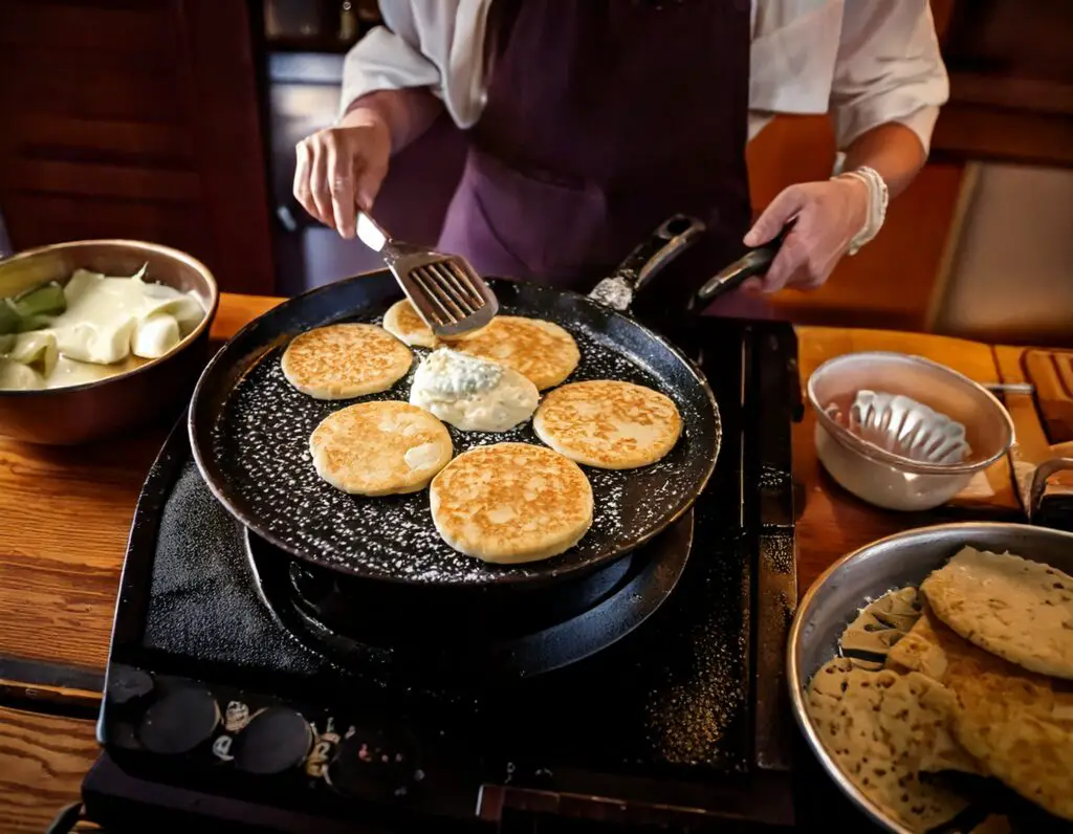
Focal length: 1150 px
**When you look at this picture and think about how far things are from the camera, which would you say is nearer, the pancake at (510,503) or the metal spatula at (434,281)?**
pancake

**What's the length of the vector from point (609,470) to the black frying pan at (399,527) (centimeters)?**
14.4

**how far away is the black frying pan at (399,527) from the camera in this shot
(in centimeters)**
69.4

